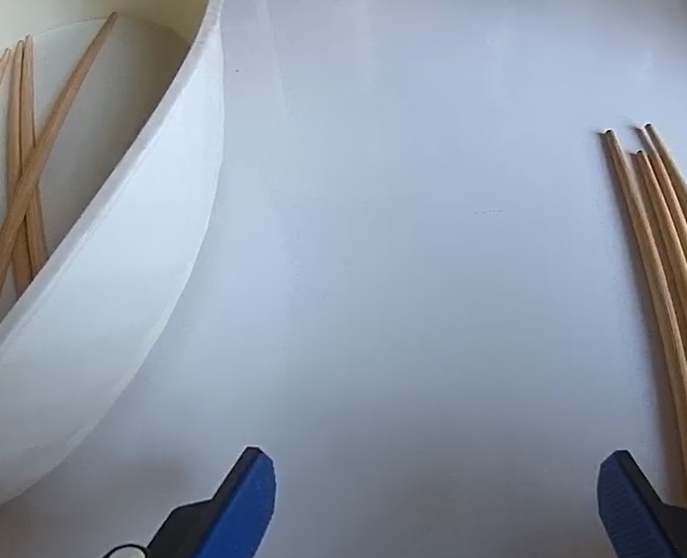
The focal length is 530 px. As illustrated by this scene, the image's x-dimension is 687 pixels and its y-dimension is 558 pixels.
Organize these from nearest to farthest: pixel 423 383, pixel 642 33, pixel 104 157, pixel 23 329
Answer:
pixel 23 329, pixel 423 383, pixel 104 157, pixel 642 33

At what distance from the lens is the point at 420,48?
24.9 cm

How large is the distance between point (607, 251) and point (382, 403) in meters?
0.103

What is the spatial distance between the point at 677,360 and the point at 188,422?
16.8 cm

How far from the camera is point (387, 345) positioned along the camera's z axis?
170mm

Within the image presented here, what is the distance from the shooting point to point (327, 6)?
0.903 feet

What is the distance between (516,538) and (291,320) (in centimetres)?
10.1

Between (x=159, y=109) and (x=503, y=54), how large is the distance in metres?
0.192

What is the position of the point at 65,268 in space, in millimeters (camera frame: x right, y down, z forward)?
(-58, -3, 99)

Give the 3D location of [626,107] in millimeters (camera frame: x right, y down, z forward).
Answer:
(135, -88, 222)

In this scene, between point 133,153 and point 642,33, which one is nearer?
point 133,153

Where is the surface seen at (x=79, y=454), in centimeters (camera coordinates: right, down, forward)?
(-9.3, 5.7, 15.8)

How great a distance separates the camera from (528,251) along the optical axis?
185 millimetres

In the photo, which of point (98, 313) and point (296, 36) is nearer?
point (98, 313)

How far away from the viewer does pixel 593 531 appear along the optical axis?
13.4cm

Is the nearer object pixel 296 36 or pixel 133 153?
pixel 133 153

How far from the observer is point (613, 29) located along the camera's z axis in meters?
0.258

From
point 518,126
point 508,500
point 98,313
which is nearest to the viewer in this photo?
point 98,313

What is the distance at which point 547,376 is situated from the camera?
0.526 ft

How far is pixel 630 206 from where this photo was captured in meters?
0.190

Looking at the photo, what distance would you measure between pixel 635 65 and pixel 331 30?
166 millimetres

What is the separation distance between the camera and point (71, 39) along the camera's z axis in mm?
244

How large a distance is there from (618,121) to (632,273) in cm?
8.6
